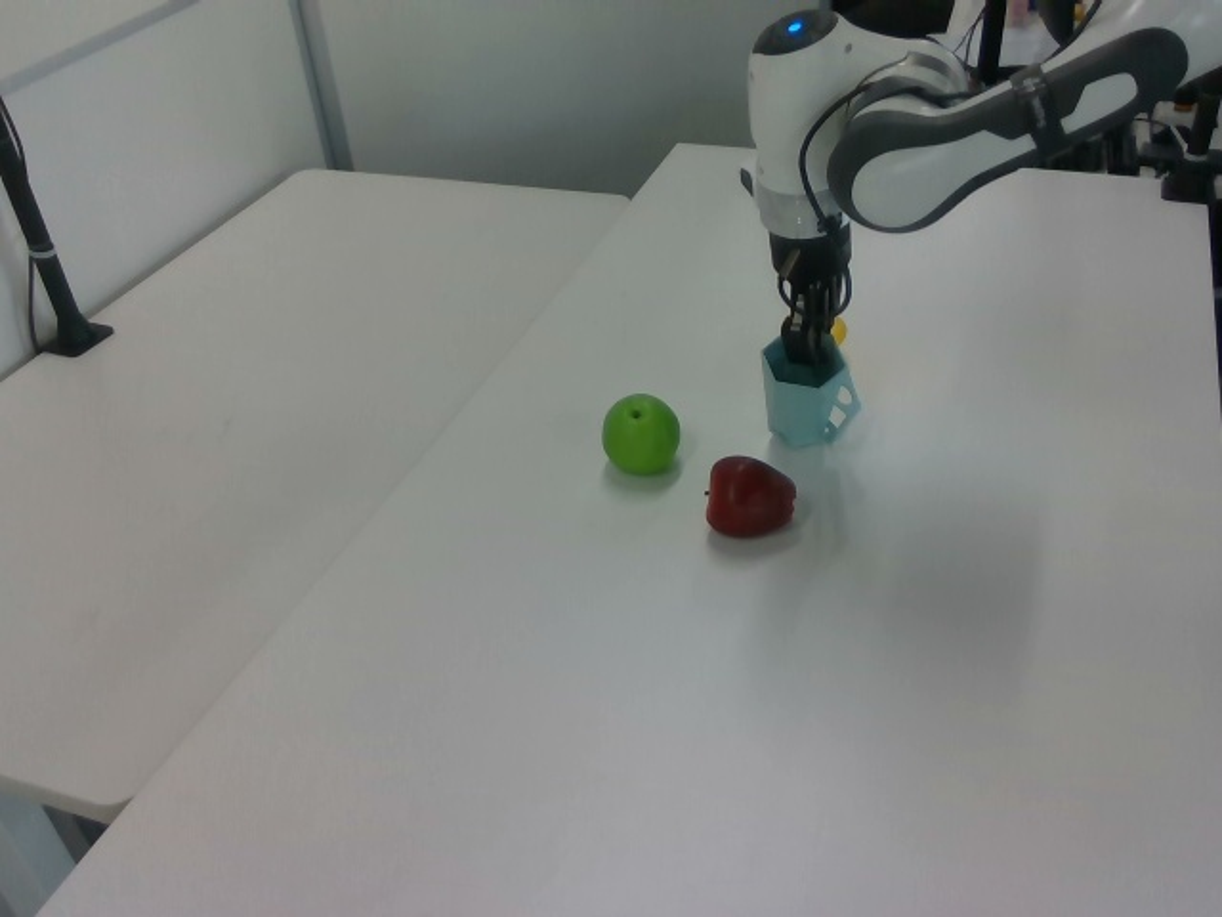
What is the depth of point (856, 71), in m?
0.936
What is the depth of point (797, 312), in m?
1.093
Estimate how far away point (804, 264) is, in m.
1.061
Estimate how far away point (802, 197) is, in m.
1.002
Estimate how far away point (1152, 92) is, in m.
0.814
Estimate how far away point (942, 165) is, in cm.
86.3
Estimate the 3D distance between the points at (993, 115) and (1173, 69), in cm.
12.0
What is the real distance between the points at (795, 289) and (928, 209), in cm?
21.2
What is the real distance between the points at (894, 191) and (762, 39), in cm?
18.1
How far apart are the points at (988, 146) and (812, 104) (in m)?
0.155
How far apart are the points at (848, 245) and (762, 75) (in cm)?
19.6
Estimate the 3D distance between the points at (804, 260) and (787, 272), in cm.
2.3
